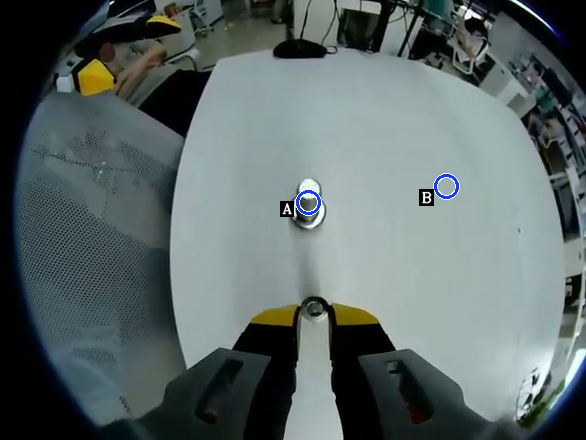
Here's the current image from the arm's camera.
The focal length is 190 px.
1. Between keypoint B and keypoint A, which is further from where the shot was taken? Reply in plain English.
Keypoint B, it's more distant.
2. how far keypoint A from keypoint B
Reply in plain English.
Estimated: 227 millimeters.
